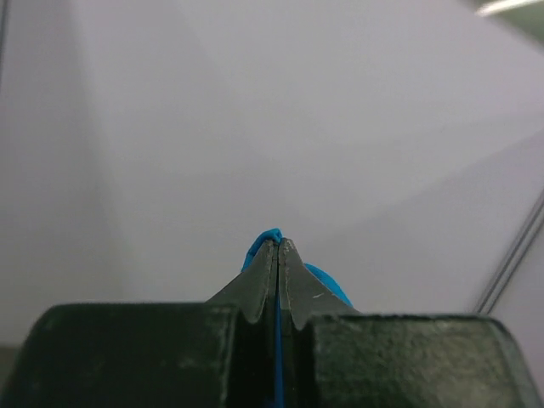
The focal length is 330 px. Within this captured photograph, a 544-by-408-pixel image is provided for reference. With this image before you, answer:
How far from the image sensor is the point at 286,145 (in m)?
0.665

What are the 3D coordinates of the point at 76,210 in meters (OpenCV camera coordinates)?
(-0.369, 0.011, 0.609)

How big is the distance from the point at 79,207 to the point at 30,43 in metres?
0.275

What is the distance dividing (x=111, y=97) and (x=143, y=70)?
7.1 cm

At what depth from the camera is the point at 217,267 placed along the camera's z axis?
71.7 cm

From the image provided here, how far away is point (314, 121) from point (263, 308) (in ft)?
2.039

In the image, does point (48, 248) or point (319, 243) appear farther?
point (319, 243)

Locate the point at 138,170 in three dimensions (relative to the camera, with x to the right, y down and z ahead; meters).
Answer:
(-0.256, -0.063, 0.612)

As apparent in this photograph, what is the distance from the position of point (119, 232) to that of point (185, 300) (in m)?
0.206

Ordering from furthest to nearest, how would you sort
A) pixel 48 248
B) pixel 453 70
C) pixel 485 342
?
pixel 453 70 → pixel 48 248 → pixel 485 342

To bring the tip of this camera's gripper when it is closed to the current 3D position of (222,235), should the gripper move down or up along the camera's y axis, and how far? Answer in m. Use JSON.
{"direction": "down", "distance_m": 0.044}

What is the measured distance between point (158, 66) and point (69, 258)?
0.400 m

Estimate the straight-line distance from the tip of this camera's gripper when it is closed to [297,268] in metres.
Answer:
0.042

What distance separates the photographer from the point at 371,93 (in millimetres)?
671

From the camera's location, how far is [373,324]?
3.3 centimetres

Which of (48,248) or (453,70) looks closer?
(48,248)

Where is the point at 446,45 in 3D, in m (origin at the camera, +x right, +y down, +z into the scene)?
(0.350, -0.327, 0.674)

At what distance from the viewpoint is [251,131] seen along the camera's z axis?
2.096ft

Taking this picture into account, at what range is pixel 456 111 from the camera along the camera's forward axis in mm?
733

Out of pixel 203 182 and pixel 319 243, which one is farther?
pixel 319 243

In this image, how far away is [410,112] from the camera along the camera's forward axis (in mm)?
707

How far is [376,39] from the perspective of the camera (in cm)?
63.7

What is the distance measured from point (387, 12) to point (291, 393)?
2.352ft

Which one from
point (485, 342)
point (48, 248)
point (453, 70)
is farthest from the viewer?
point (453, 70)

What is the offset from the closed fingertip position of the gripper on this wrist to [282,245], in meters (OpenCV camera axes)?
(0.002, -0.002, -0.013)

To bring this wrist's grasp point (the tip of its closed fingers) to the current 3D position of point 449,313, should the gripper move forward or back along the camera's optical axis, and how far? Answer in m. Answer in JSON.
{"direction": "back", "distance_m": 0.116}

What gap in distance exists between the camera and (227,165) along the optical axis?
0.649 m
